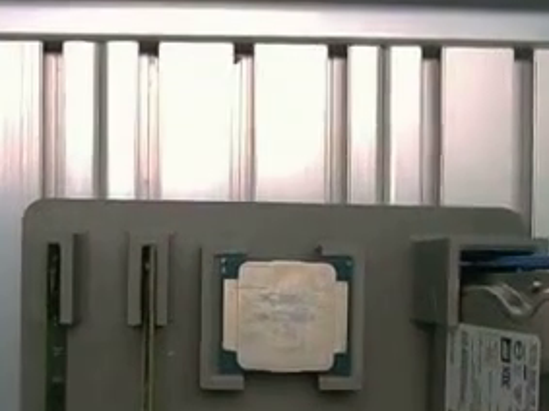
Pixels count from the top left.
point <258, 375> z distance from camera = 31 centimeters
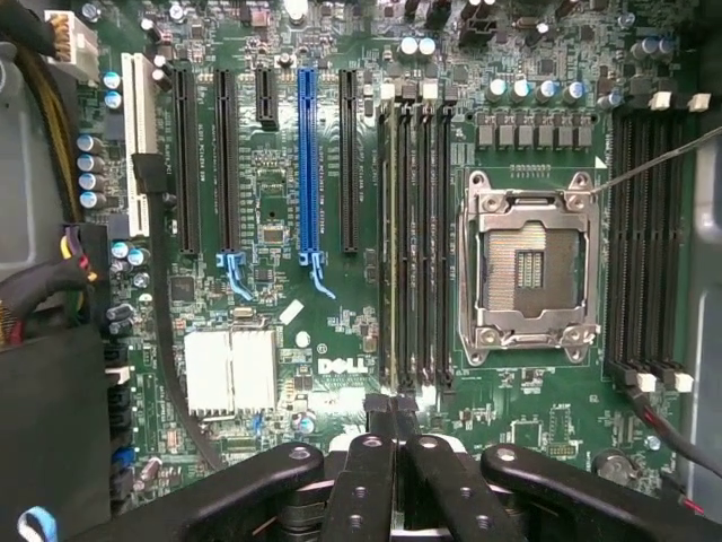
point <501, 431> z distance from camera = 24 centimeters
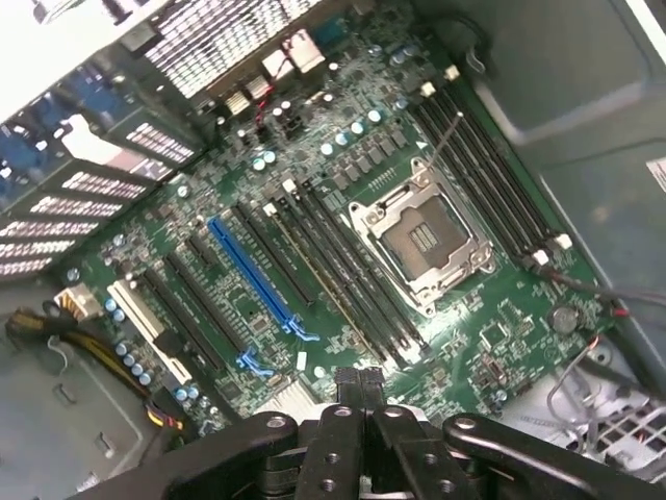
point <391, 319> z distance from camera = 30 centimeters
